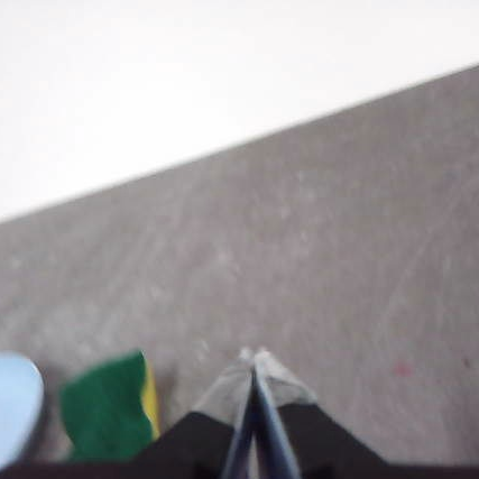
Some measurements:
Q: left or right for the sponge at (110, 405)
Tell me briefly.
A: For alignment with the sponge at (110, 405), the direction of travel is left.
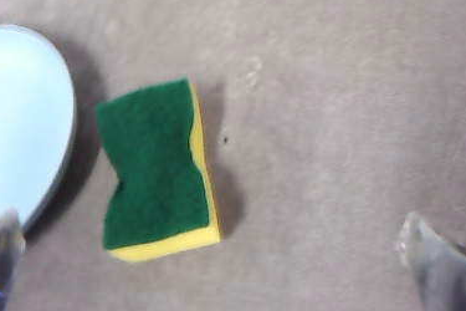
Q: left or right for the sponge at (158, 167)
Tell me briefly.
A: For alignment with the sponge at (158, 167), the direction of travel is left.
